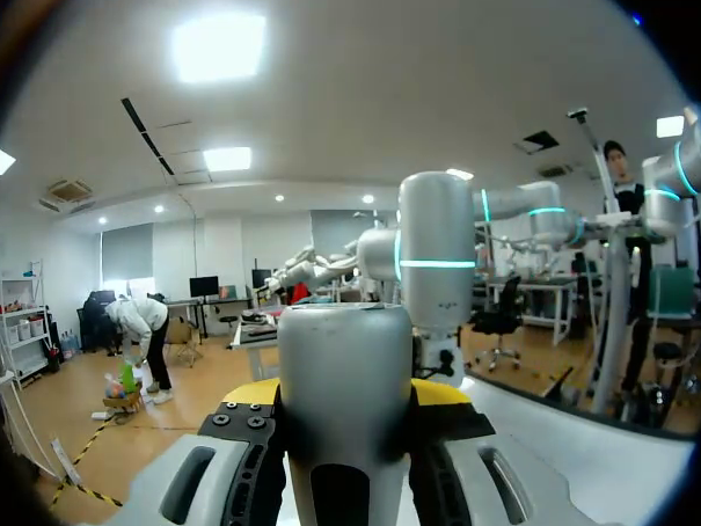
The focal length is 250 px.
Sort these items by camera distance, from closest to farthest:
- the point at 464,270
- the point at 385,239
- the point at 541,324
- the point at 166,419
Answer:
the point at 464,270 < the point at 385,239 < the point at 166,419 < the point at 541,324

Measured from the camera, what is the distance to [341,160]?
326.1cm

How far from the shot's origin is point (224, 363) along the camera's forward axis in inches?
109.89

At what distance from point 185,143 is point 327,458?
3005mm

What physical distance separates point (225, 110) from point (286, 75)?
0.698 metres

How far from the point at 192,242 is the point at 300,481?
5.155 metres

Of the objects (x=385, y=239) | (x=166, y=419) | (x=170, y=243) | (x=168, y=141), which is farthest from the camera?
(x=170, y=243)

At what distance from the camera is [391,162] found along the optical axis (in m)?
3.427

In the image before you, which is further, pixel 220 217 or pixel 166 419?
pixel 220 217

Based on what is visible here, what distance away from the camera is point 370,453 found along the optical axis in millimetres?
68

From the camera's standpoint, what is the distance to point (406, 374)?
3.15 inches

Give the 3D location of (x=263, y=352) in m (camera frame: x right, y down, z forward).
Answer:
(-1.201, 1.226, 3.074)

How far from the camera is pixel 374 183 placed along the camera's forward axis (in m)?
4.238

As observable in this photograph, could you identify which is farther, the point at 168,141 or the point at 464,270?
the point at 168,141

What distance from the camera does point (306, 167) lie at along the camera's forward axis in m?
3.378

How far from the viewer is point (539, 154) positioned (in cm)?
262.1

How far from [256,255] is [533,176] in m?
5.603

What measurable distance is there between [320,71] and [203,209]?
361.3cm

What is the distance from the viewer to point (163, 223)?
3910mm

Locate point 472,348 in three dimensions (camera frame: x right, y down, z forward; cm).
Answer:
(155.7, 107.1, 272.6)

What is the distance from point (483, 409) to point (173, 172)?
3.785 m

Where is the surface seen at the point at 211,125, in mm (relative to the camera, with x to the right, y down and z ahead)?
(-1382, -1398, 1889)

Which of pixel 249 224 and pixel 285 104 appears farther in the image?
pixel 249 224
